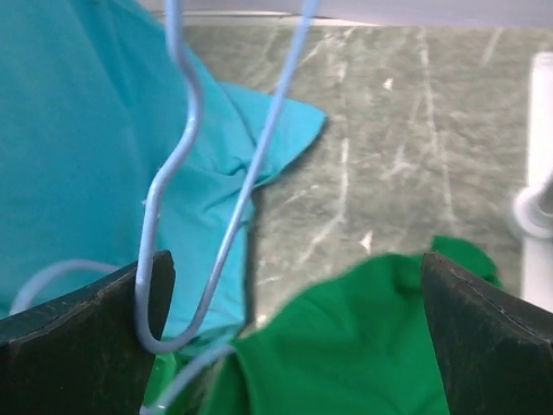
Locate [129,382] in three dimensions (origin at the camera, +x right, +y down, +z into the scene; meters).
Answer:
(-0.038, 0.045, 0.117)

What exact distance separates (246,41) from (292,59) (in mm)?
82

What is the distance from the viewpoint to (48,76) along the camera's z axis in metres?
0.422

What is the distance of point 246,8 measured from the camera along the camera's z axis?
62.6 centimetres

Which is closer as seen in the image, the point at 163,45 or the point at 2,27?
the point at 2,27

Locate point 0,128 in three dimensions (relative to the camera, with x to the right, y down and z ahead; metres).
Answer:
(-0.225, -0.064, 0.379)

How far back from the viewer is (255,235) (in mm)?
489

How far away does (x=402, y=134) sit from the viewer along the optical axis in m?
0.491

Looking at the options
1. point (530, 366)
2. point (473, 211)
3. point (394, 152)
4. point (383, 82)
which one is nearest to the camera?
point (530, 366)

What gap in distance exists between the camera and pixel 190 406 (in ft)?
1.423

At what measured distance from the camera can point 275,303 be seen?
455mm

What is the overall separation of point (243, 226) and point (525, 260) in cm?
27.5

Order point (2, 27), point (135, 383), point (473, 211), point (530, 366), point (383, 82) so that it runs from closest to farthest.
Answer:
point (530, 366) < point (135, 383) < point (2, 27) < point (473, 211) < point (383, 82)

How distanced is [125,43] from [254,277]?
0.989 feet

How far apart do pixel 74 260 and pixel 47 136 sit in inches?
4.77

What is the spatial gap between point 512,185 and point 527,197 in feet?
0.128

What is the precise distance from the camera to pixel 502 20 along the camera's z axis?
20.15 inches

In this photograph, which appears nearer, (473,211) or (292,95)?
(473,211)

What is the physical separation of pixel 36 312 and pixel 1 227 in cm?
33.4

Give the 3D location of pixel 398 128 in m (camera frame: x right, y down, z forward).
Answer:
(0.138, -0.089, 0.495)

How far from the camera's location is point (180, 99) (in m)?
0.562

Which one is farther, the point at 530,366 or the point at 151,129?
the point at 151,129

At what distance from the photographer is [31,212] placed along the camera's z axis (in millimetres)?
409
